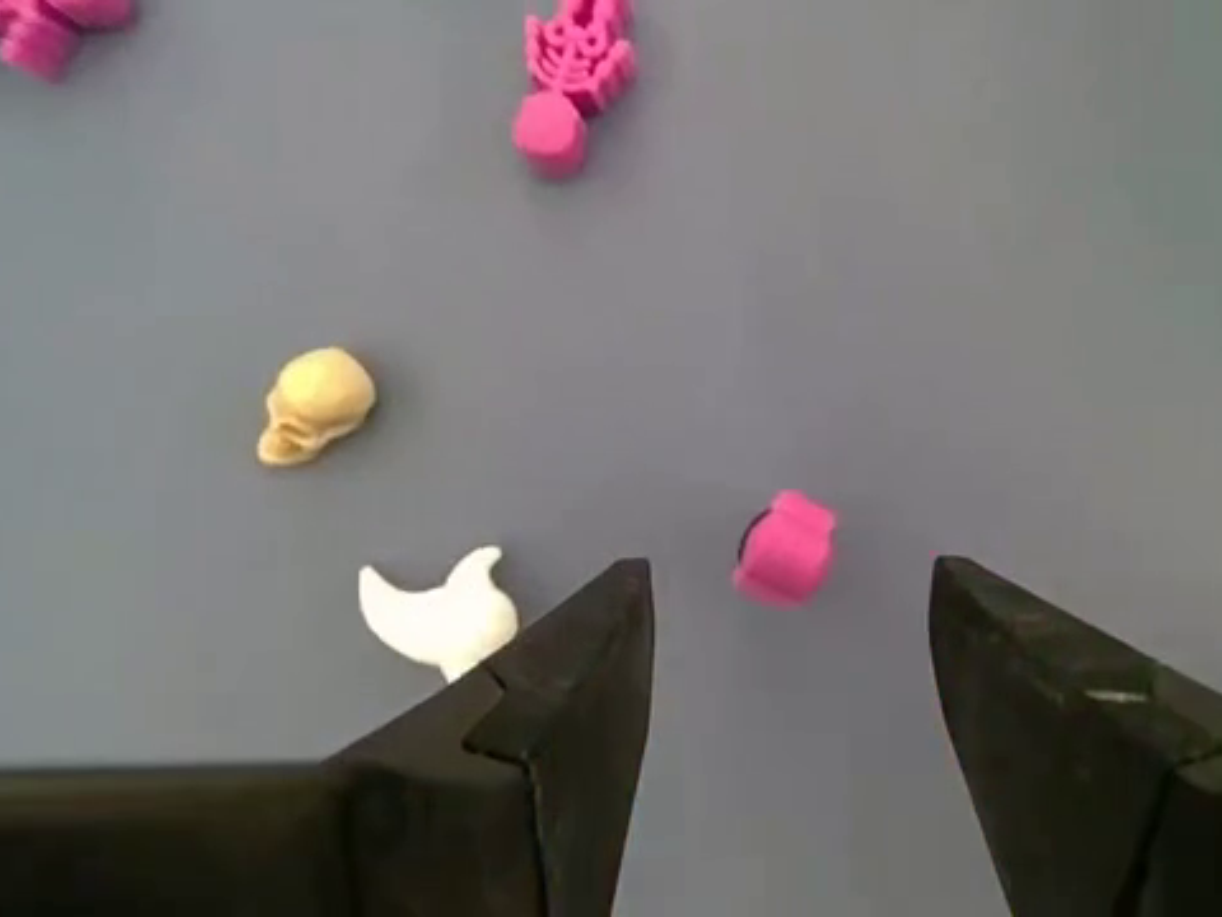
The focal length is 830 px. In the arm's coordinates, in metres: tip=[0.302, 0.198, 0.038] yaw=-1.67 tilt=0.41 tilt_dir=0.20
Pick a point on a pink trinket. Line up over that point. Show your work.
Pink trinket: pixel (785, 551)
Going straight down, the gripper lands at: (800, 589)
Error right in the image ≈ -0.002 m
Error up in the image ≈ 0.005 m
Image right, in the arm's axes = (cos(yaw), sin(yaw)) = (cos(-1.67), sin(-1.67)) = (-0.099, -0.995)
Image up, in the arm's axes = (-sin(yaw), cos(yaw)) = (0.995, -0.099)
Move = error right * image right + error up * image up = -0.002 * (-0.099, -0.995) + 0.005 * (0.995, -0.099) = (0.005, 0.001) m
Goal = tip + move = (0.302, 0.198) + (0.005, 0.001) = (0.307, 0.199) m
Length of the move = sqrt(0.005^2 + 0.001^2) = 0.005 m
Lined up already (within 0.02 m)? 0.005 < 0.02, so yes
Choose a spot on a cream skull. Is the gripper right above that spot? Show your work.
Cream skull: pixel (314, 406)
Going straight down, the gripper lands at: (800, 589)
Error right in the image ≈ -0.085 m
Error up in the image ≈ 0.028 m
Image right, in the arm's axes = (cos(yaw), sin(yaw)) = (cos(-1.67), sin(-1.67)) = (-0.099, -0.995)
Image up, in the arm's axes = (-sin(yaw), cos(yaw)) = (0.995, -0.099)
Move = error right * image right + error up * image up = -0.085 * (-0.099, -0.995) + 0.028 * (0.995, -0.099) = (0.036, 0.082) m
Goal = tip + move = (0.302, 0.198) + (0.036, 0.082) = (0.338, 0.280) m
Length of the move = sqrt(0.036^2 + 0.082^2) = 0.090 m
Lined up (within 0.02 m)? 0.090 >= 0.02, so no
